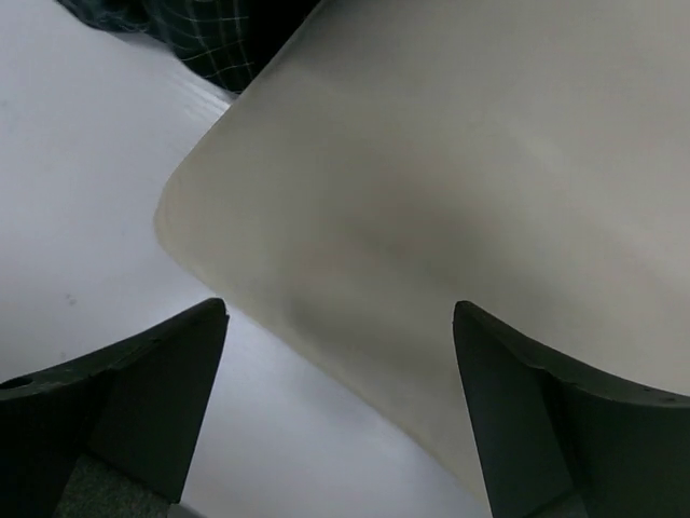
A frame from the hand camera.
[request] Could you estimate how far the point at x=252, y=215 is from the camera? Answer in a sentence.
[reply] The camera's distance to the point at x=252, y=215 comes out to 10.6 inches.
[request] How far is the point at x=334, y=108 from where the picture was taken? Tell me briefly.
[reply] The camera depth at the point at x=334, y=108 is 10.2 inches.
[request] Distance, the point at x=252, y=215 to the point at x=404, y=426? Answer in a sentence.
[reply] Between the point at x=252, y=215 and the point at x=404, y=426, the distance is 6.7 inches.
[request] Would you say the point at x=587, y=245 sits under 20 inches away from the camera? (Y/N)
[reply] Y
